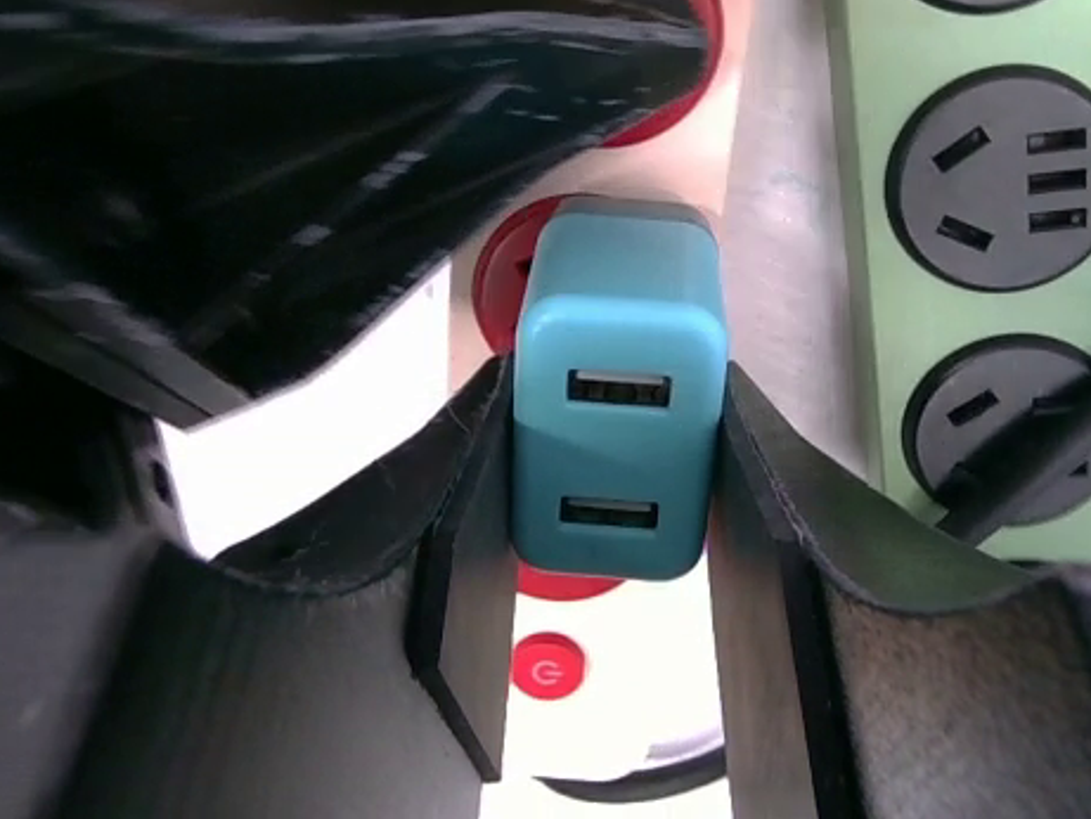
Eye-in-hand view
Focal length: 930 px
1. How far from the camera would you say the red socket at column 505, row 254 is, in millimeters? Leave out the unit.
157
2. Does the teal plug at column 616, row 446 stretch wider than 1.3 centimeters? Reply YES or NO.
YES
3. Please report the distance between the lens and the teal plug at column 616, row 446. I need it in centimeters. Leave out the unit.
12.1
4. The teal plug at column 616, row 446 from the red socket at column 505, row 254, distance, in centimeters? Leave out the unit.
4.8
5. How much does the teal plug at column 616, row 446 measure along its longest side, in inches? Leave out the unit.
2.1
